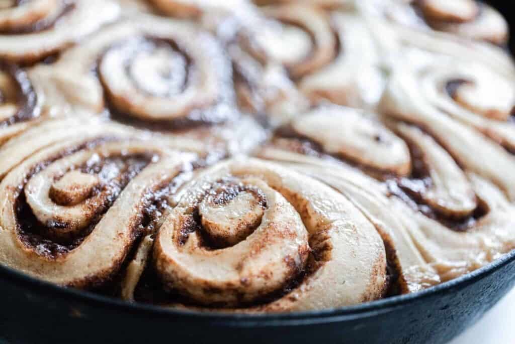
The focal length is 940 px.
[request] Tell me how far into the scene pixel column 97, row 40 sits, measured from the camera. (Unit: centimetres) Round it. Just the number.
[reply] 43
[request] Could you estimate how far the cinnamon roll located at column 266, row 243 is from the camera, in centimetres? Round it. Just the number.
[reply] 33
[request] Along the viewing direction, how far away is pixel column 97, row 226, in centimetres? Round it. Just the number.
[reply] 34
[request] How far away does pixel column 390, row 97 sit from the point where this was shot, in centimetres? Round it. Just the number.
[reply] 43
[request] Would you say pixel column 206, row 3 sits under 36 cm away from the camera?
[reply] no
